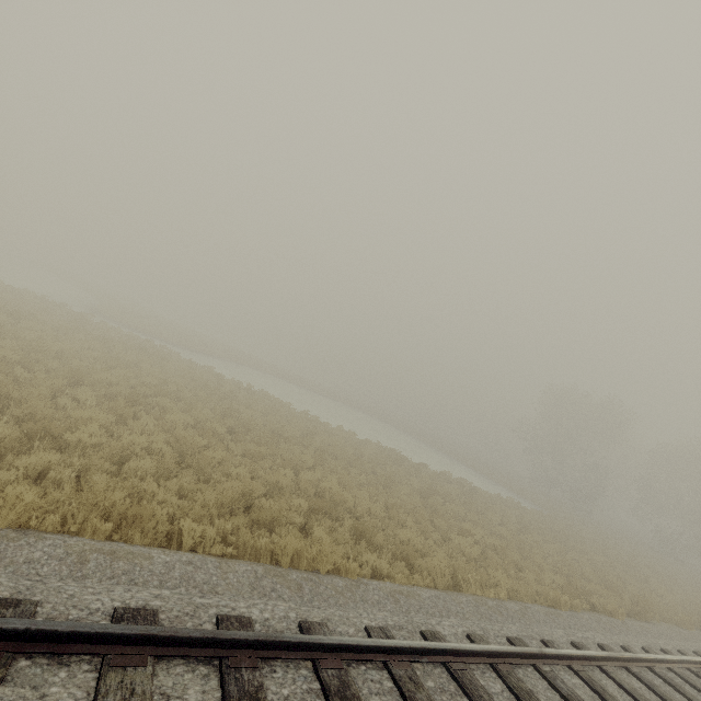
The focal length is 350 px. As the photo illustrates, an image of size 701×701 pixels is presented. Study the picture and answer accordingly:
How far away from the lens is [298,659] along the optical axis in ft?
13.1

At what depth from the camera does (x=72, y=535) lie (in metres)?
4.85

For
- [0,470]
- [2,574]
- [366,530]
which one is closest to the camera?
[2,574]

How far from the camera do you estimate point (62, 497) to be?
521 cm

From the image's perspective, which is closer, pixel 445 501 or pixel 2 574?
pixel 2 574

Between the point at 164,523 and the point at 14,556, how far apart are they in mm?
2346

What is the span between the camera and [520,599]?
9.45m

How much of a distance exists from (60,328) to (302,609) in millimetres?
17596

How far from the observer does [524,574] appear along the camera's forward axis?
11.6m

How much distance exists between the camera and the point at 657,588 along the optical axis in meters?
17.0

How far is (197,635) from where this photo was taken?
137 inches

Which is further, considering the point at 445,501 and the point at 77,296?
the point at 77,296

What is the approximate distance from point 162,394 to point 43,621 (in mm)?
11037

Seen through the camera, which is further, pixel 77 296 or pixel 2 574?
pixel 77 296

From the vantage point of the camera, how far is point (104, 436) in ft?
26.6

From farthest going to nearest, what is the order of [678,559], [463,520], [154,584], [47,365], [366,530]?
[678,559]
[463,520]
[47,365]
[366,530]
[154,584]
